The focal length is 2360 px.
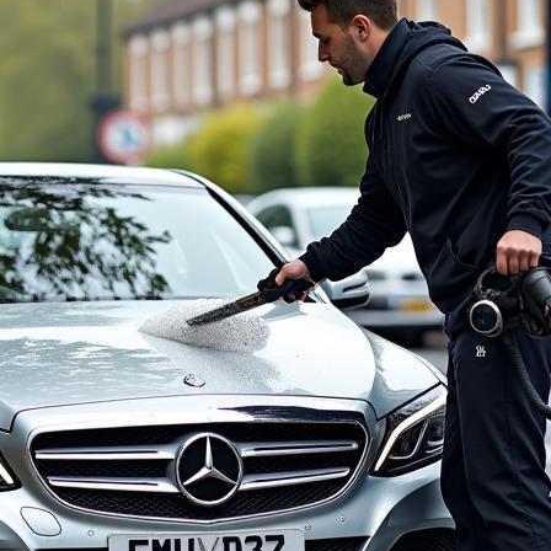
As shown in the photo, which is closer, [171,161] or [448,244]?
[448,244]

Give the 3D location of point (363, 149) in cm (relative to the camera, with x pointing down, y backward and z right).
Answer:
(-222, -4172, 155)

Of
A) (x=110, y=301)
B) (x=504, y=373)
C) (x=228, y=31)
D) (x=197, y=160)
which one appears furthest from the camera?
(x=228, y=31)

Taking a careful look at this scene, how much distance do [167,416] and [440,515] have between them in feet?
2.88

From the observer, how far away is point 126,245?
7894 mm

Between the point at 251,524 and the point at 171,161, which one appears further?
the point at 171,161

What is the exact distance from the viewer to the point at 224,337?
710 cm

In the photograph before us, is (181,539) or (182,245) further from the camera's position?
(182,245)

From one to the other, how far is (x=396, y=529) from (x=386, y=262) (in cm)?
1798

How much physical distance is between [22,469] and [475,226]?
1382mm

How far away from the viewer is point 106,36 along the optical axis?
48.6 meters

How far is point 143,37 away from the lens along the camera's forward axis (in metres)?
76.8

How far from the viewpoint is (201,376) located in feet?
21.9

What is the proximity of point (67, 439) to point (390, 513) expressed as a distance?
3.12 feet

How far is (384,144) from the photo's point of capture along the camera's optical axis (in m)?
6.60

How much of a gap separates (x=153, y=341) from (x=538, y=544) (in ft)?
4.64

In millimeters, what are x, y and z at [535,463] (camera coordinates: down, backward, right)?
(494, -6260, 685)

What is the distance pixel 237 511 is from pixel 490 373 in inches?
32.4

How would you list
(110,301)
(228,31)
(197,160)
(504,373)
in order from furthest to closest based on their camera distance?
(228,31) > (197,160) > (110,301) > (504,373)

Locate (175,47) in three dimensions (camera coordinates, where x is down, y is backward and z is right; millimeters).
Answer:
(-7021, -72649, -3084)

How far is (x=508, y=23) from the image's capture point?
4571 centimetres

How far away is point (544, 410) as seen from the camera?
611 cm

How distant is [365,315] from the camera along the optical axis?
81.3 ft
